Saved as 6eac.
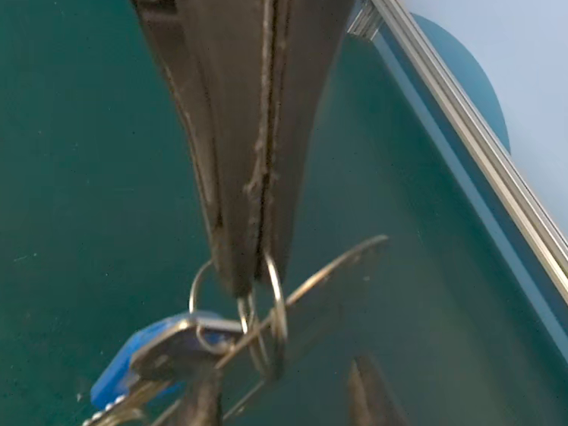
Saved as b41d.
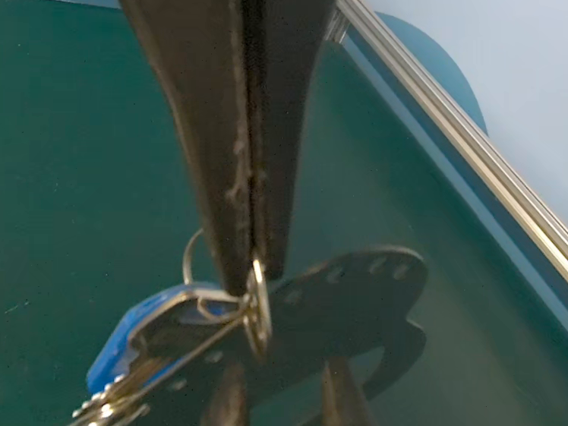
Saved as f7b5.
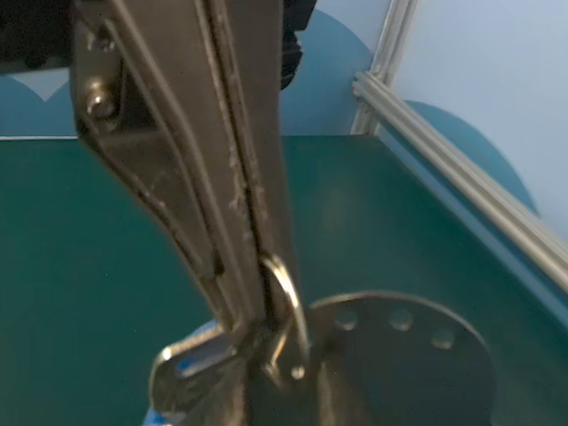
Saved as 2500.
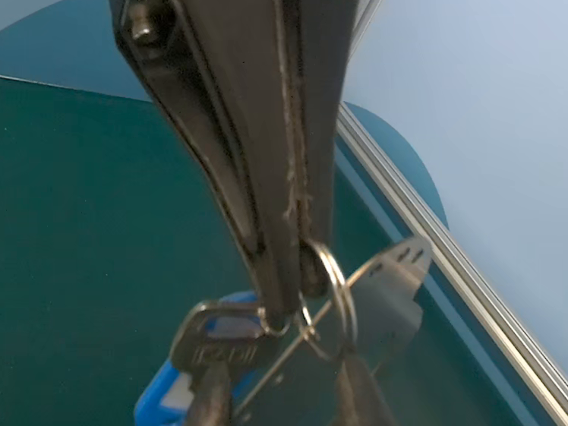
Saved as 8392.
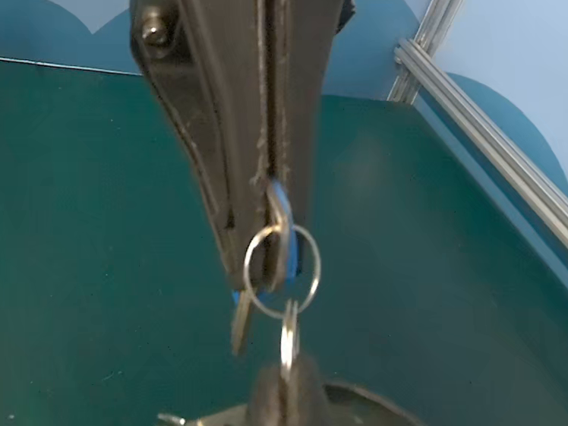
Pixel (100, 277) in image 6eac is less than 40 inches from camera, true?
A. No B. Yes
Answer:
B. Yes
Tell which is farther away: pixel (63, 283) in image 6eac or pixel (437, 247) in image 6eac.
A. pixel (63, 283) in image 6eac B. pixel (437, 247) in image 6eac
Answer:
B. pixel (437, 247) in image 6eac
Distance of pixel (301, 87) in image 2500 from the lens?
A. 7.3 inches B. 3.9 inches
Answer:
B. 3.9 inches
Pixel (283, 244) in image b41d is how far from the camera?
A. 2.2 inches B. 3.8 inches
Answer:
B. 3.8 inches
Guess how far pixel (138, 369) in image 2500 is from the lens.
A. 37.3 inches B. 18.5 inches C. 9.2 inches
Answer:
B. 18.5 inches
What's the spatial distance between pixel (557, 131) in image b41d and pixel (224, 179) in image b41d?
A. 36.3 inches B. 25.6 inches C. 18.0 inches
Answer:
B. 25.6 inches
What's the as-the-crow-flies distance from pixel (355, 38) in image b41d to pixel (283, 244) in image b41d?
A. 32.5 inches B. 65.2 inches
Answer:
A. 32.5 inches
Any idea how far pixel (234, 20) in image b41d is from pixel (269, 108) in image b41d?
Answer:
0.6 inches
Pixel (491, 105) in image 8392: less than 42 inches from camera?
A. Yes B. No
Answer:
A. Yes
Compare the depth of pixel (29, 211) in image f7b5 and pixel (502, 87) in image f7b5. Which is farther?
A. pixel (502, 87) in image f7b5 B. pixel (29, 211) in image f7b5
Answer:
A. pixel (502, 87) in image f7b5
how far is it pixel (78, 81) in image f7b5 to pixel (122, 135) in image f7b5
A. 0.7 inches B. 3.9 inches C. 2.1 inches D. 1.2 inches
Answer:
A. 0.7 inches
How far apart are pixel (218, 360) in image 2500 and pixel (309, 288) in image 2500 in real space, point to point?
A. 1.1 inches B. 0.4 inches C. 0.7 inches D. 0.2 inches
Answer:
A. 1.1 inches
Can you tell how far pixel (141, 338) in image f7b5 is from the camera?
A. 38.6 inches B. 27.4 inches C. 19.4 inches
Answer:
C. 19.4 inches
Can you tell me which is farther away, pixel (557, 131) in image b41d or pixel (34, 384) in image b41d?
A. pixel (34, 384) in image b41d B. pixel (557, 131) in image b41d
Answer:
B. pixel (557, 131) in image b41d
